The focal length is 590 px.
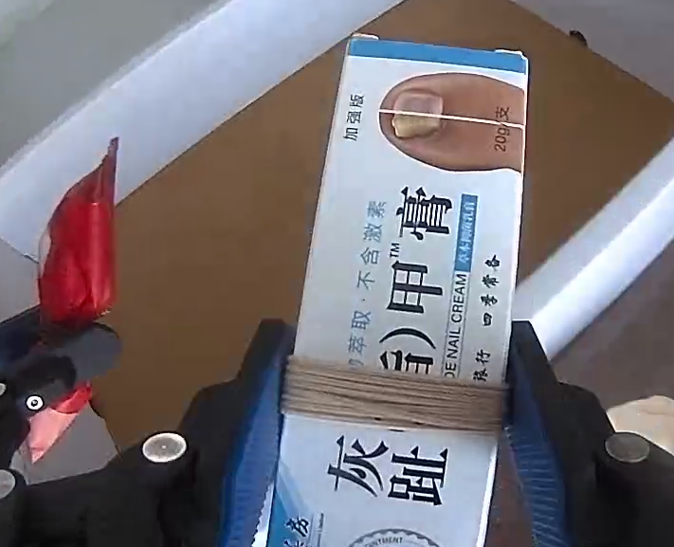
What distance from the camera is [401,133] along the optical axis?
12.3 cm

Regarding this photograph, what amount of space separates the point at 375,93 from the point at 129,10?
1.87 metres

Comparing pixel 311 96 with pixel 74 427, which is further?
pixel 311 96

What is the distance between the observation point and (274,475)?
0.11m

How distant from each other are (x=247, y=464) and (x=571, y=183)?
0.31m

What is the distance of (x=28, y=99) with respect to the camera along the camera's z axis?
1624 millimetres

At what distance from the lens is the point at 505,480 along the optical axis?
28.4cm

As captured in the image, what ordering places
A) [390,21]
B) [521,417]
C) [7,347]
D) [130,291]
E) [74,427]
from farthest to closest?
[390,21] > [130,291] > [74,427] > [7,347] > [521,417]

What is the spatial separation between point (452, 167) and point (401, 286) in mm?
28

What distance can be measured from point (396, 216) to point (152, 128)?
34.5cm

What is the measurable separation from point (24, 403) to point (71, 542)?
0.13 metres

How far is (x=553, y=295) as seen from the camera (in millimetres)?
212

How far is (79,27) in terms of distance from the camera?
173.0 centimetres

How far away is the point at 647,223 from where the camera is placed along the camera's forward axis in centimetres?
23.6

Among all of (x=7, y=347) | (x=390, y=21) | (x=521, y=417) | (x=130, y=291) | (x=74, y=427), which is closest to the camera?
(x=521, y=417)

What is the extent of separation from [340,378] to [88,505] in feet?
0.17

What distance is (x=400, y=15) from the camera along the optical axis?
442 millimetres

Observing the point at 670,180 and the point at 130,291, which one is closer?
the point at 670,180

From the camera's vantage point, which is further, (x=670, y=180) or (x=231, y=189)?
(x=231, y=189)

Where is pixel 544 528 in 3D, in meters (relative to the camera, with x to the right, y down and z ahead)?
(0.030, 0.039, 0.078)

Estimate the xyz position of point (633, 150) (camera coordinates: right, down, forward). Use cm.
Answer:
(18.7, -7.4, 32.9)

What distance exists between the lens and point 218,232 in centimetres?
39.9

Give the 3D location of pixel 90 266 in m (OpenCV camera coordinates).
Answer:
(-0.098, 0.000, 0.219)
